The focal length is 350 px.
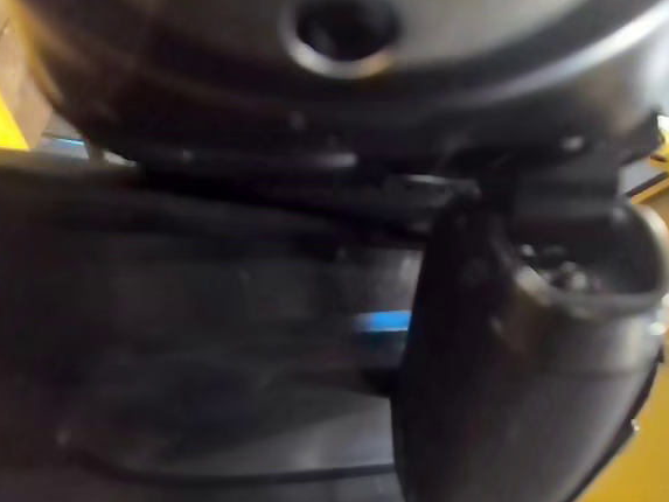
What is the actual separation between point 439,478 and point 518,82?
0.069 metres

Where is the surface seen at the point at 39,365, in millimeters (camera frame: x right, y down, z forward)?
(-59, 23, 70)

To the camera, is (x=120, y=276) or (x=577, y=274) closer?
(x=577, y=274)

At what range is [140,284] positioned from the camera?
0.256ft

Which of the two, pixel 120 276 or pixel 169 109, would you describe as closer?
pixel 169 109

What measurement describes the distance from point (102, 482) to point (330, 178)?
0.071 m

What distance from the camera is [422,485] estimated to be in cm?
6.8

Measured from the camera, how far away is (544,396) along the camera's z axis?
4.7 cm

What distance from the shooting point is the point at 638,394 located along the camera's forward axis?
39 millimetres

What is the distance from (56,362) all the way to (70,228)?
2.8 centimetres

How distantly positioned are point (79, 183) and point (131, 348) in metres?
0.036

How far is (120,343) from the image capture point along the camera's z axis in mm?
78

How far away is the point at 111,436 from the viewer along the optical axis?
0.216 feet

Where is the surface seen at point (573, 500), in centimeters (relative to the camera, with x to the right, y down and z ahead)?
(4.1, 4.3, 5.5)

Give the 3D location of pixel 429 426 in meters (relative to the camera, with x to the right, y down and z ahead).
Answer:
(0.018, 0.034, 0.064)

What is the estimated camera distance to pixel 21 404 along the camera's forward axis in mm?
62

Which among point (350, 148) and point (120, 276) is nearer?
point (350, 148)

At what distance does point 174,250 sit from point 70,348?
0.098 feet

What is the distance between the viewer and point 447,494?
6.4 cm

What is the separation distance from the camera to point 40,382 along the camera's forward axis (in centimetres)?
6.8
